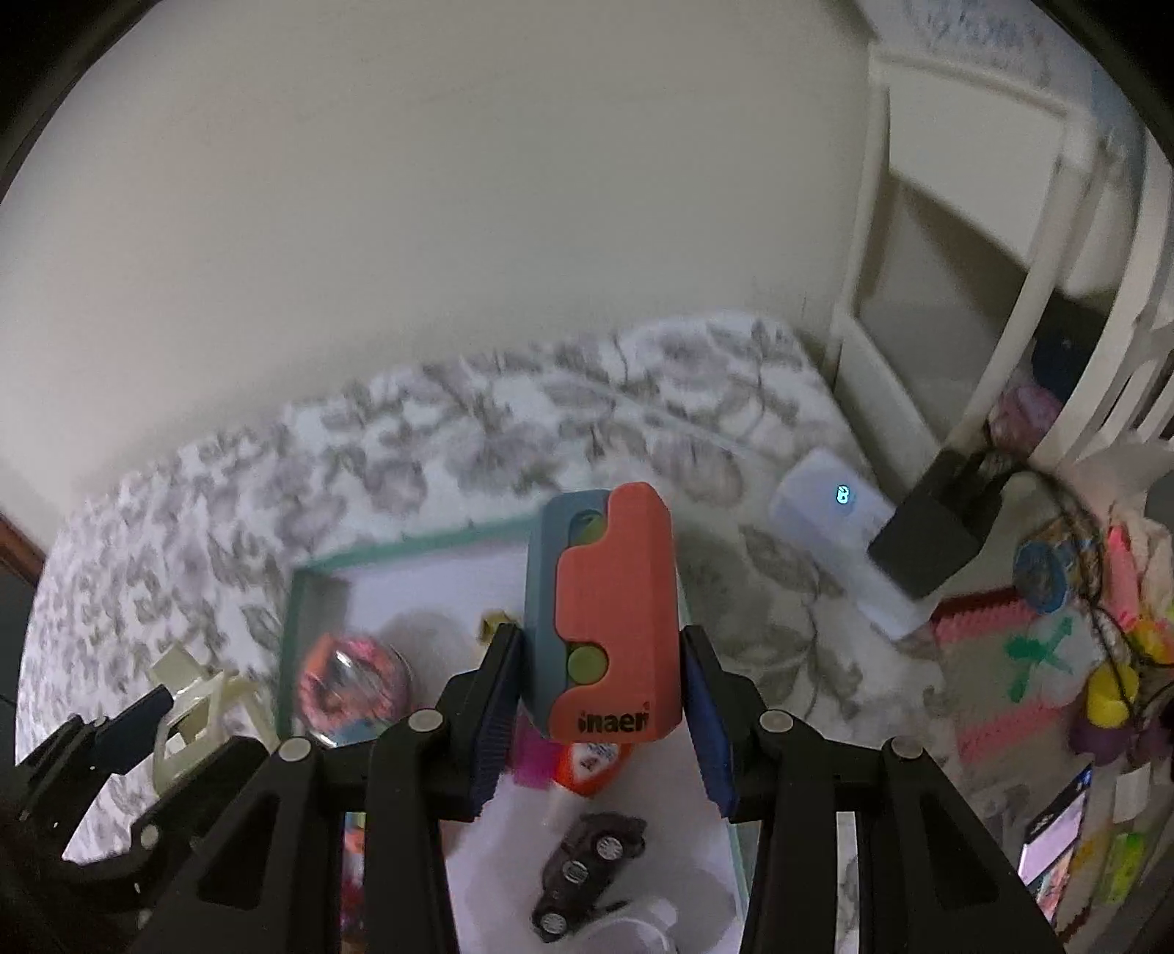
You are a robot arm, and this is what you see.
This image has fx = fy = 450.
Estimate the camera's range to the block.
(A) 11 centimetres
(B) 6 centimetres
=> A
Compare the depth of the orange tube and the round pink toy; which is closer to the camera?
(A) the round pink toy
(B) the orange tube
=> B
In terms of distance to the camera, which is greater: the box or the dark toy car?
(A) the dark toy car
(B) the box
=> B
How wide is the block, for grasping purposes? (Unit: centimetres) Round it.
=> 4 centimetres
